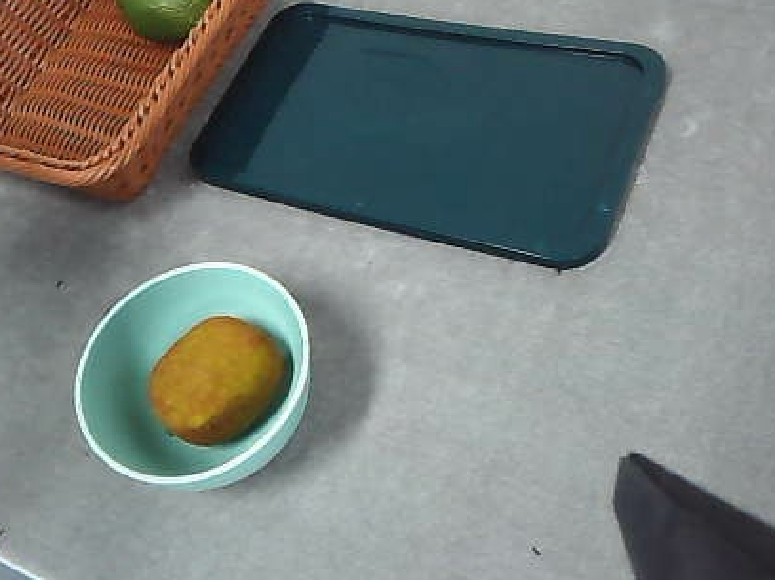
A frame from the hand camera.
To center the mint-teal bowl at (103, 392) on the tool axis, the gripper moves 0.099 m to the left and 0.140 m down.
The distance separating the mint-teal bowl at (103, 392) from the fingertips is 0.328 m.
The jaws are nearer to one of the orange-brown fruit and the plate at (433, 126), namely the orange-brown fruit.
